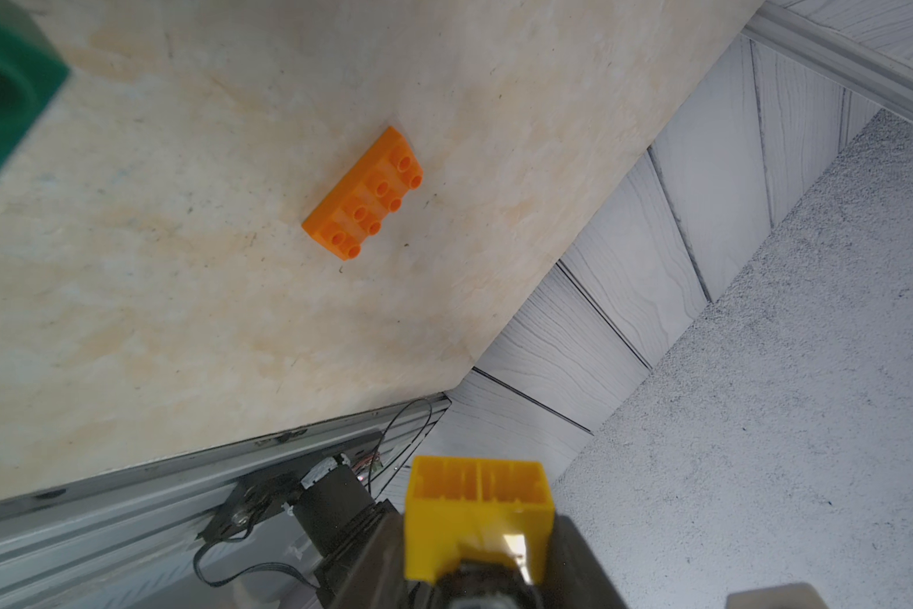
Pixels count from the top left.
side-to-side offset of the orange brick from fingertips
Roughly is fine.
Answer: 5 centimeters left
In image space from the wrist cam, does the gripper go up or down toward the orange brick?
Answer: up
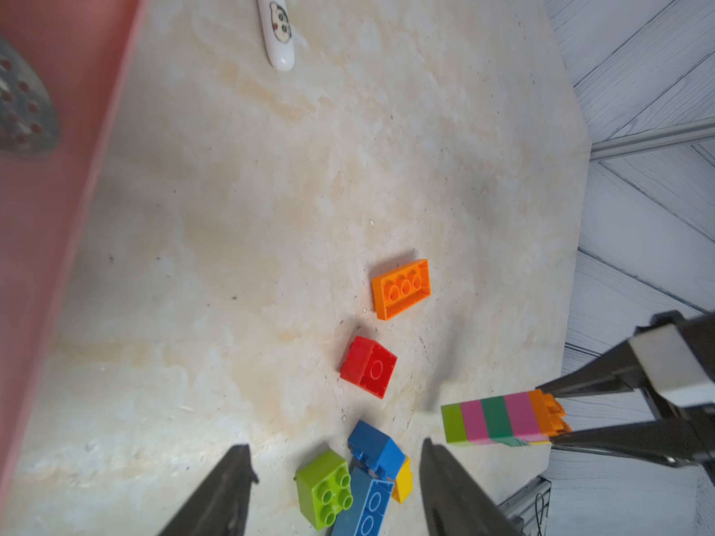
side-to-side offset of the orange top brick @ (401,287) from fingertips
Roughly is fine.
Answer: 6 centimeters right
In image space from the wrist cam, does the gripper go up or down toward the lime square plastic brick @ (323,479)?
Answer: down
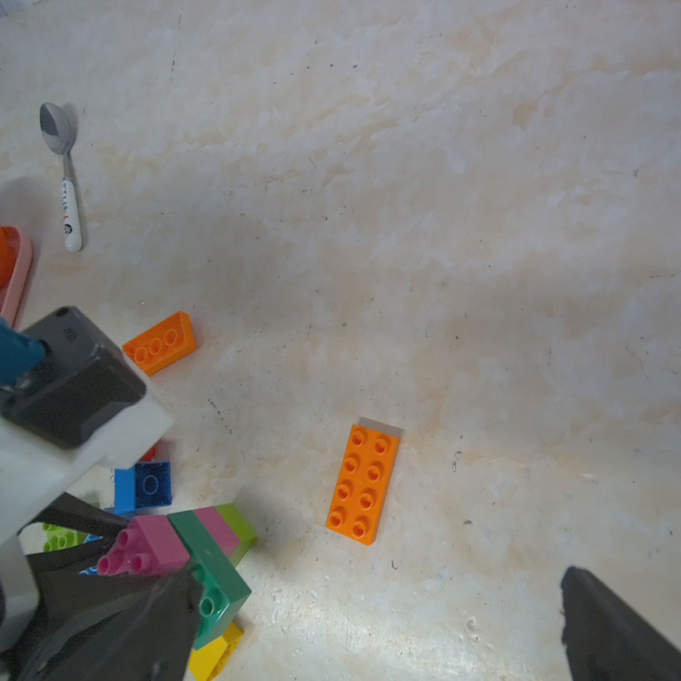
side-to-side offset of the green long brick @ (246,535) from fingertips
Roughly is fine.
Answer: 9 centimeters left
